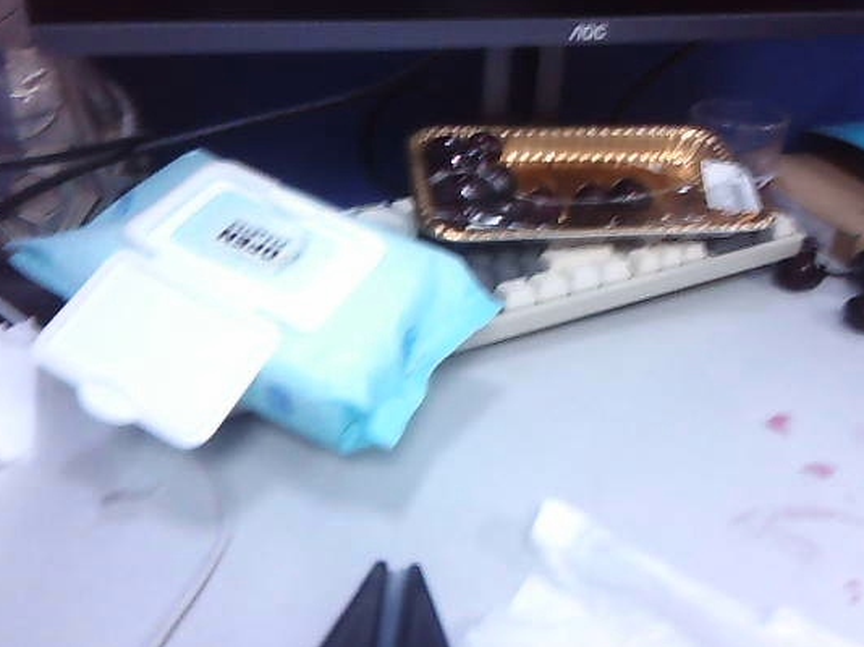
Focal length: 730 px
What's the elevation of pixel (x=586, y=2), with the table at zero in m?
~0.189 meters
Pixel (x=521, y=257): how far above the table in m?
~0.044 meters
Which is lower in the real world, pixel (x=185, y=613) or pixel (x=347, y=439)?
pixel (x=185, y=613)
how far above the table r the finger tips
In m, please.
~0.183 meters
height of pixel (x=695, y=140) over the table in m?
~0.081 meters
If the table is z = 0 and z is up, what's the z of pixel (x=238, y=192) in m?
~0.102 meters
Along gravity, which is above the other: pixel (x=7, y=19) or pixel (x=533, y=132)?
pixel (x=7, y=19)
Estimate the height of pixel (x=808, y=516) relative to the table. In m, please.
~0.000 meters
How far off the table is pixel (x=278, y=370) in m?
~0.058 meters
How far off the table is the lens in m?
~0.263 meters
